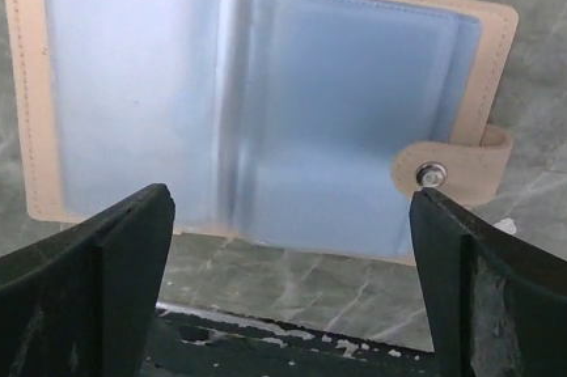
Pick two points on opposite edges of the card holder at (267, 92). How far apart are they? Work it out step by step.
Actual size ≈ 16.3 cm
Opposite edges: (15, 72), (478, 140)
Apparent size = sqrt((478 - 15)^2 + (140 - 72)^2) = 468 px
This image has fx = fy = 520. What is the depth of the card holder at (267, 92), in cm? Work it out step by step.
Distance = focal length * actual size / apparent size = 520 * 16.3 / 468 = 18.1 cm
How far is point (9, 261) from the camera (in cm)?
9.1
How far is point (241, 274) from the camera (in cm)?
21.5
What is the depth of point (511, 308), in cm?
7.8
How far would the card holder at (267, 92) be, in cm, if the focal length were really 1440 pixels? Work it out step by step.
Distance = focal length * actual size / apparent size = 1440 * 16.3 / 468 = 50.2 cm
